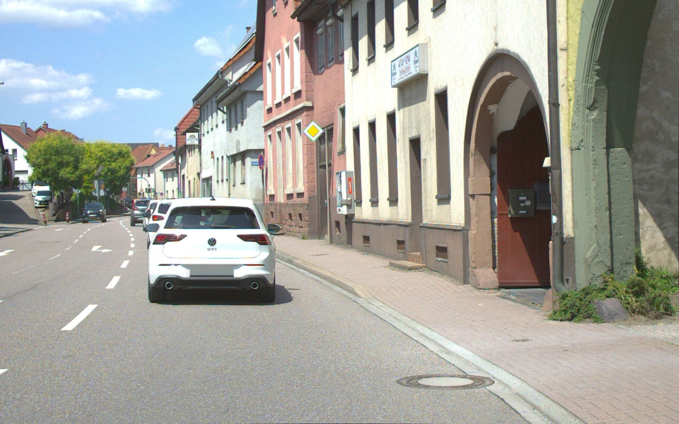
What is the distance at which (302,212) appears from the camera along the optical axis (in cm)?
3985

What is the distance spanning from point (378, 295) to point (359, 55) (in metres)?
12.3

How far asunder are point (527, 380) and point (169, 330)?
189 inches

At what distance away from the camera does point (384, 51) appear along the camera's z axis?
85.9ft

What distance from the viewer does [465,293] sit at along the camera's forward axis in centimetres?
1739

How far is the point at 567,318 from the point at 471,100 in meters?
5.74

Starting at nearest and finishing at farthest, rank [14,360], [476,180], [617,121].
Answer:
1. [14,360]
2. [617,121]
3. [476,180]

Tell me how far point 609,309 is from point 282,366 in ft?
13.3

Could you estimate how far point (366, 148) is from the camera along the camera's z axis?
28.3 metres

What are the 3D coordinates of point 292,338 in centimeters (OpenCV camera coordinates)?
(-47, 135, 1257)

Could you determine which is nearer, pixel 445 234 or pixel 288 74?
pixel 445 234

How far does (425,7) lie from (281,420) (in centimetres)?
1496

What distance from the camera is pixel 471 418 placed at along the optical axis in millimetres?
8110

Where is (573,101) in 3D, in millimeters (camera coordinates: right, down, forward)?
(2601, -1165, 13357)

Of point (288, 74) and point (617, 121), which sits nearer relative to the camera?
point (617, 121)

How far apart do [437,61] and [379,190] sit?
6.53 metres

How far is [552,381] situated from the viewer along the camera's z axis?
379 inches

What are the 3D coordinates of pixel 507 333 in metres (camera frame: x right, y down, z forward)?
(1.76, 1.29, 12.58)

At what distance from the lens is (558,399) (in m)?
8.76

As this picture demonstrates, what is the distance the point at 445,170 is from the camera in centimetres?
2015

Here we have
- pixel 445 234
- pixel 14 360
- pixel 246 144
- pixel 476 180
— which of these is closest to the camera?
pixel 14 360

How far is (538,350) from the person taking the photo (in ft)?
37.1

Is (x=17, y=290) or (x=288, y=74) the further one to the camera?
(x=288, y=74)
